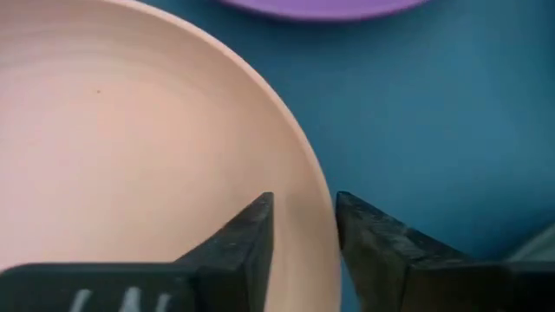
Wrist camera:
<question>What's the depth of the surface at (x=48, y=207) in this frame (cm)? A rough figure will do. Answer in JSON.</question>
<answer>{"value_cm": 11}</answer>
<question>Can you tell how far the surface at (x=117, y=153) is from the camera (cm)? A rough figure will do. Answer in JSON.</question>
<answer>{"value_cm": 12}</answer>
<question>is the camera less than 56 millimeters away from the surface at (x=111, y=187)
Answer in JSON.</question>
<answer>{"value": false}</answer>
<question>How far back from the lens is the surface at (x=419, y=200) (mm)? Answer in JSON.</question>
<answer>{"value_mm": 125}</answer>
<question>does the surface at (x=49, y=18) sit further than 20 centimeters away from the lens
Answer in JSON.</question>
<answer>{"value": false}</answer>
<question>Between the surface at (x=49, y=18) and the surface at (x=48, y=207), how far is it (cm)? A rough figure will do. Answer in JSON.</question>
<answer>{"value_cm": 7}</answer>
